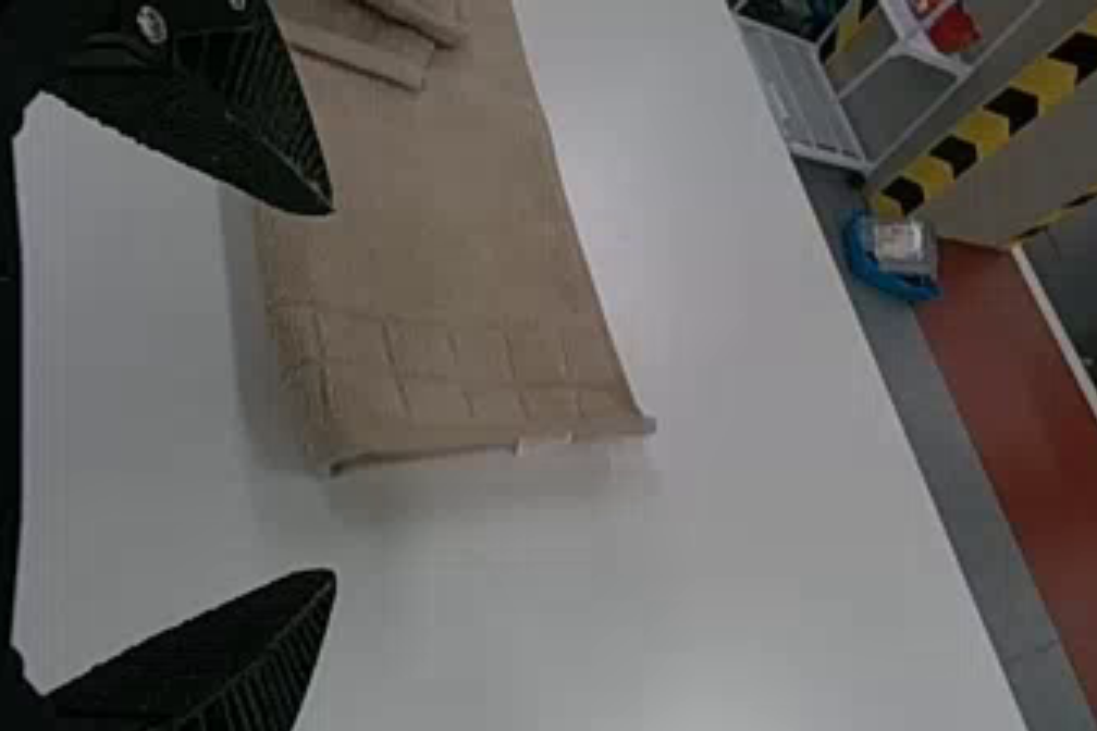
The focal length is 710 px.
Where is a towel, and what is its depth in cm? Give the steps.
Location: (452, 295)
Opposite edges: (255, 243), (566, 205)
Size in pixels = √((566 − 255)² + (243 − 205)²) = 313 px
Real size ≈ 15.9 cm
Distance = focal length × real size ÷ size in pixels = 710 × 15.9 ÷ 313 = 36.1 cm
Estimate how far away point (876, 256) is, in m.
2.07
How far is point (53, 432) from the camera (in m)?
0.24
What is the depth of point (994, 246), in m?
2.67
